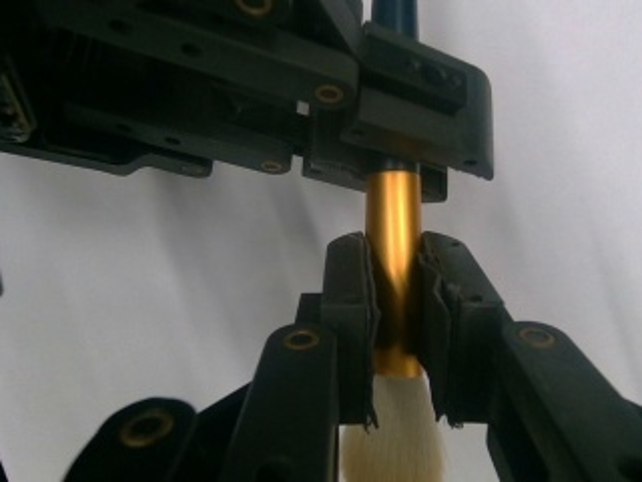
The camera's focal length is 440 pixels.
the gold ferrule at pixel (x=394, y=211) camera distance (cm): 8.7
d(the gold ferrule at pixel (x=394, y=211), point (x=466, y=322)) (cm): 2.7
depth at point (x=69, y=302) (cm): 16.2
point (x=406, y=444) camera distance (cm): 8.3
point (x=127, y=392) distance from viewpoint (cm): 16.3
